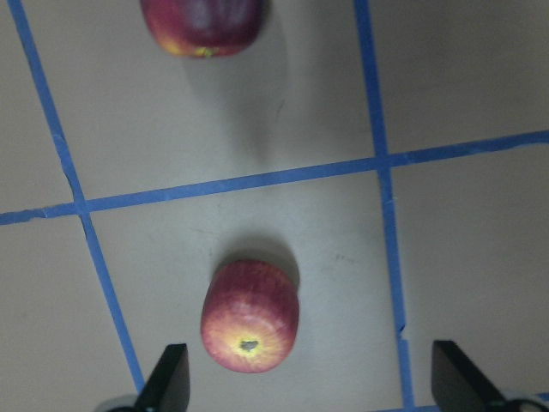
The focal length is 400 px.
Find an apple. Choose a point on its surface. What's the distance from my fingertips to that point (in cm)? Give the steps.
Where the fingertips would meet: pixel (307, 350), depth ≈ 16.0 cm
Apple: pixel (250, 311), depth ≈ 27.1 cm
Ahead = object depth - fingertip depth = 27.1 - 16.0 = 11.1 cm
Right of the fingertips ≈ -3.0 cm
Down from the fingertips ≈ 1.3 cm
Total distance = √(ahead² + right² + down²) = √(11.1² + (-3.0)² + 1.3²) = 11.6 cm
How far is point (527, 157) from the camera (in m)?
0.293
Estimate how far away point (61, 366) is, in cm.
36.4
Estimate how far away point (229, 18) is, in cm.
22.3
